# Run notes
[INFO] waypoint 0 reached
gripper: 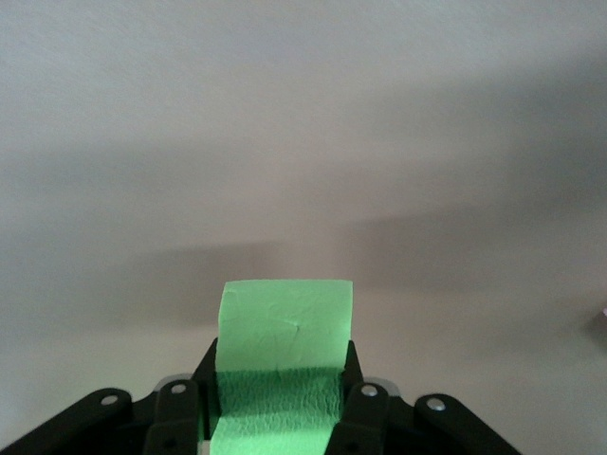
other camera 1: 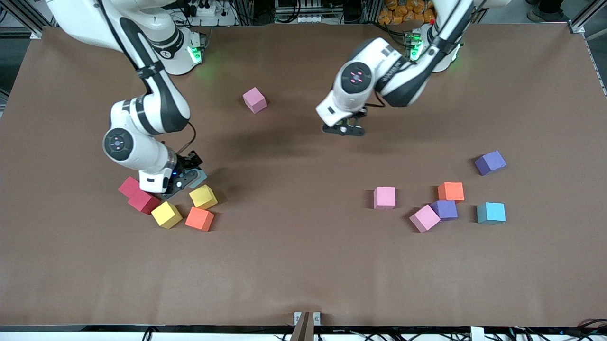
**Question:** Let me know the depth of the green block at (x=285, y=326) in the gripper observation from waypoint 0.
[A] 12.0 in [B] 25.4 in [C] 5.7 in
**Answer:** C

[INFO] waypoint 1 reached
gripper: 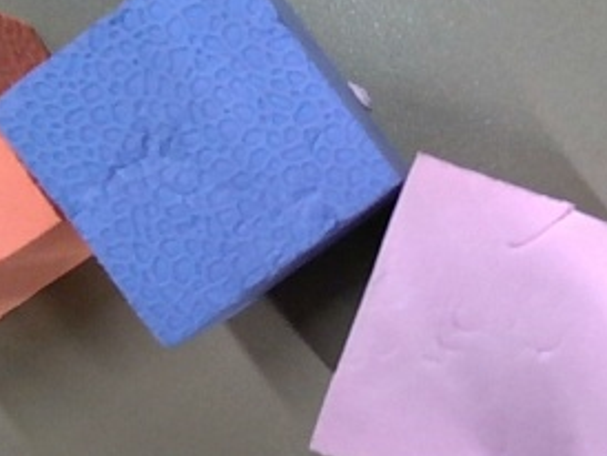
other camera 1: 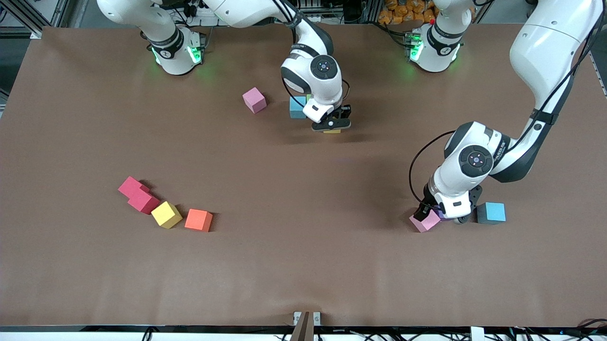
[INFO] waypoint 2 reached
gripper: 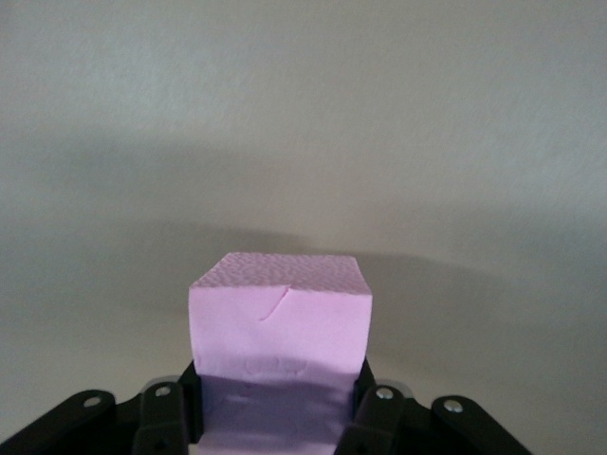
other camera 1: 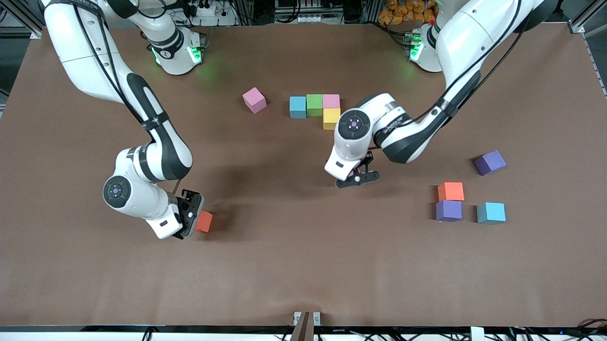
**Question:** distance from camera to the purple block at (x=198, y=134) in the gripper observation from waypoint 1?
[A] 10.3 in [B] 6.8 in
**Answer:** B

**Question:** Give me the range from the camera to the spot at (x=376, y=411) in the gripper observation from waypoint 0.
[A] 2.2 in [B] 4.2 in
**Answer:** B

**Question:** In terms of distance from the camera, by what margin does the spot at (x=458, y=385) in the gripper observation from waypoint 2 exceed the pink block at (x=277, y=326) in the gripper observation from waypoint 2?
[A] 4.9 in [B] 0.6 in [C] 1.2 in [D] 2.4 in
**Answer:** A

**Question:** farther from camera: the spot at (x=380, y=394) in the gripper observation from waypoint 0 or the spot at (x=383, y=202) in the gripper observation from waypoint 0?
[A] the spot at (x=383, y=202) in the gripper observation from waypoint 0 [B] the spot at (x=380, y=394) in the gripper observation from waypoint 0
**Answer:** A

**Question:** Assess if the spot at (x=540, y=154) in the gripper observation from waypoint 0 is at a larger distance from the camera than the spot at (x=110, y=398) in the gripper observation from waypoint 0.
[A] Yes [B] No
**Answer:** A

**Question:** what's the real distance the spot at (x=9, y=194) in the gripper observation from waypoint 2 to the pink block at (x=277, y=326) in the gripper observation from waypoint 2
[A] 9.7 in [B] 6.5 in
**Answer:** A

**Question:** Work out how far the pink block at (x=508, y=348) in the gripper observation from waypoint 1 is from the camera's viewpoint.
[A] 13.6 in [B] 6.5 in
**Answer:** B

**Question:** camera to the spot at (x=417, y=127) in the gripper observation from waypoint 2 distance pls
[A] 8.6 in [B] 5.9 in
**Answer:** A

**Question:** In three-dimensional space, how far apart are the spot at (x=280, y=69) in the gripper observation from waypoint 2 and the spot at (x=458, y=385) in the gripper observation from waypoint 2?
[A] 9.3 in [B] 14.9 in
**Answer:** A

